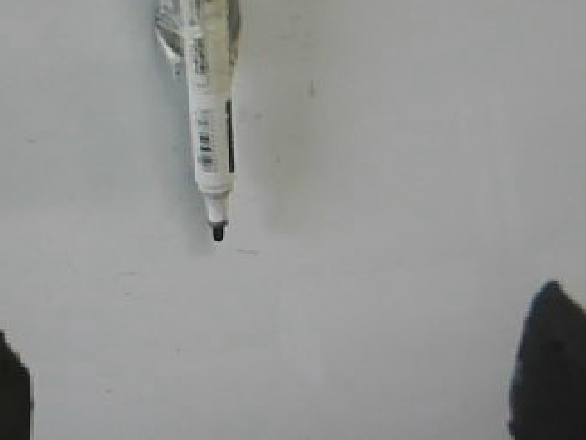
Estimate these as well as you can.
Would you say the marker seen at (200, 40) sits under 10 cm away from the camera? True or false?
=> false
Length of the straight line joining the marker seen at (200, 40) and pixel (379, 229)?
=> 11.3 cm
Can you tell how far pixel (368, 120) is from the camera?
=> 32.8 cm
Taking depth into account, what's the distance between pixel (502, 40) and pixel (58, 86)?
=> 16.1 cm
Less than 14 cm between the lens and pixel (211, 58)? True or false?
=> false
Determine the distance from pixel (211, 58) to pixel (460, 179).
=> 11.6 cm
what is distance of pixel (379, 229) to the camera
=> 34.9 cm
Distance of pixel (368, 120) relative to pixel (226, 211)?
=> 6.4 cm
